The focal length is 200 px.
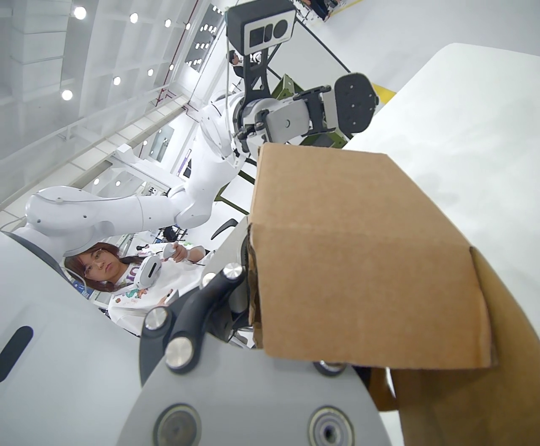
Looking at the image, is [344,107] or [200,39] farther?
[200,39]

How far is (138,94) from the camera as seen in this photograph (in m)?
5.62

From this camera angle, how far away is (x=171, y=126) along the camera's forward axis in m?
6.10

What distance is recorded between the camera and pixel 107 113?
16.310 feet

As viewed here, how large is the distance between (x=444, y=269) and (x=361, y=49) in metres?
2.74

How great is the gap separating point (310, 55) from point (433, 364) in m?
1.64

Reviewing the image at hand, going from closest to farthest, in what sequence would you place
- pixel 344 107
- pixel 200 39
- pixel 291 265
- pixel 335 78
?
1. pixel 291 265
2. pixel 344 107
3. pixel 335 78
4. pixel 200 39

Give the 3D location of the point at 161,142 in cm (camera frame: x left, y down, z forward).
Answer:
(317.2, -211.4, 608.5)

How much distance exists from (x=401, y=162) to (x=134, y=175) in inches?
250.89

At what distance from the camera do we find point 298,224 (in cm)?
7.4

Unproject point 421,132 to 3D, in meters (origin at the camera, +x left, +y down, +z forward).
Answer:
(-0.278, -0.139, 0.339)

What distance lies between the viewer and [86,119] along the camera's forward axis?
4.40 m

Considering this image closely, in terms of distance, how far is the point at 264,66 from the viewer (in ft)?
0.83

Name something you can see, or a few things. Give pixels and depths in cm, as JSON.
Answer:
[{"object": "carton", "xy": [357, 262], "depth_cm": 6.6}]

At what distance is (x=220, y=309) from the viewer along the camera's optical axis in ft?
0.25

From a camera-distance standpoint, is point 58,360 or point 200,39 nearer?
point 58,360

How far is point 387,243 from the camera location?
0.07 meters

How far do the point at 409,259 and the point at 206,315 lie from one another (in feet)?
0.24
